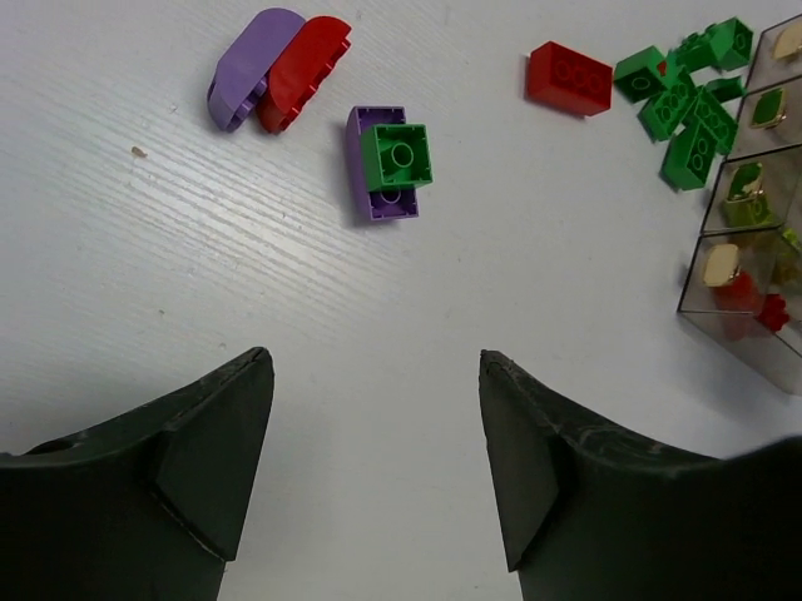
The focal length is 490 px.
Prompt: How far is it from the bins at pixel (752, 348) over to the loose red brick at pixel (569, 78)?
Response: ~30.5 centimeters.

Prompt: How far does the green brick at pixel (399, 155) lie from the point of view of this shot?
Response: ~26.9 centimeters.

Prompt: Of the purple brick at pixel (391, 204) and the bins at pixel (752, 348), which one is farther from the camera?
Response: The bins.

